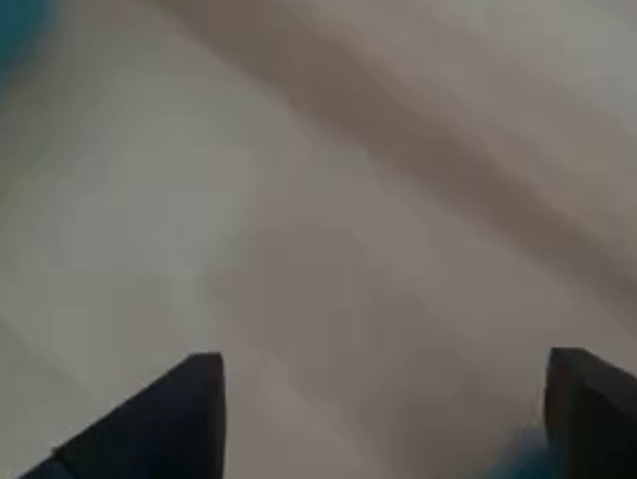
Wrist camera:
* **camera-to-spot at pixel (x=608, y=13) distance (inches):** 10
* **depth at the spot at pixel (x=373, y=443) (inches):** 10
* **distance between the spot at pixel (x=291, y=460) and the spot at pixel (x=373, y=443) (inches):** 1
* **distance from the spot at pixel (x=608, y=13) to the spot at pixel (x=489, y=425) (inches):** 5
* **the spot at pixel (x=489, y=425) z distance from camera (inches):** 10
* **the spot at pixel (x=38, y=279) camera distance (inches):** 10
* **measured depth of the spot at pixel (x=291, y=460) (inches):** 10
* **the spot at pixel (x=273, y=390) distance from lens (inches):** 10
